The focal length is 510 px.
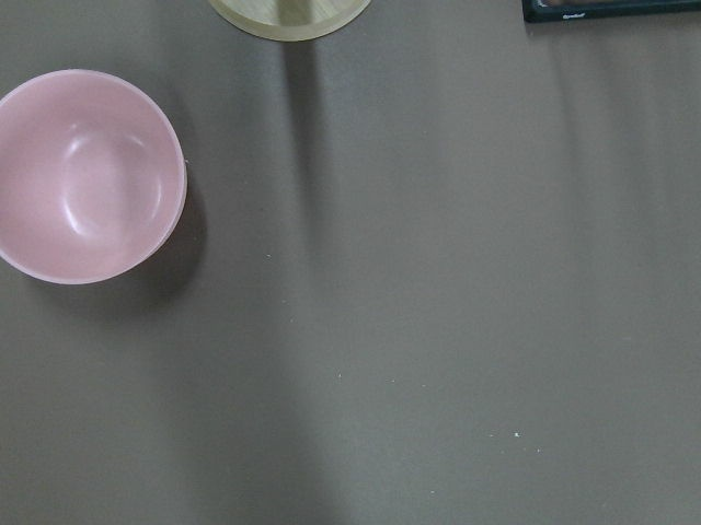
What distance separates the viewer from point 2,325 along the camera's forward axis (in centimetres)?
36.9

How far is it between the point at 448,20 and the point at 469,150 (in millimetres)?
100

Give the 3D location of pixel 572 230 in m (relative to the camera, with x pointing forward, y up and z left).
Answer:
(0.377, 0.023, -0.164)

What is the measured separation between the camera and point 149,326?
1.214 feet

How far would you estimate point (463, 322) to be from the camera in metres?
0.373

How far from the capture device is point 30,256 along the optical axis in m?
0.336

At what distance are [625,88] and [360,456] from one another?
0.339 m

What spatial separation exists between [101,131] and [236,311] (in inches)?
6.44

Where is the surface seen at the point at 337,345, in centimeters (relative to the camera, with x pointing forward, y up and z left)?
(37.1, -6.2, 1.0)

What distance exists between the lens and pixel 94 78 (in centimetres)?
32.6

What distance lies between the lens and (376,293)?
1.223 ft

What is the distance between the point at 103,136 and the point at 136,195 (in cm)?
4.9

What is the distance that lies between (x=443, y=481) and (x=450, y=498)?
0.043 ft

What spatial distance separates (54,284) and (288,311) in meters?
0.173

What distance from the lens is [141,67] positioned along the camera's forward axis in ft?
1.234

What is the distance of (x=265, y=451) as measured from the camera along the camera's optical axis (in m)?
0.368

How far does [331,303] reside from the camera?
1.221 ft

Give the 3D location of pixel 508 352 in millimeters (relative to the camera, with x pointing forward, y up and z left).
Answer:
(373, -68, -116)
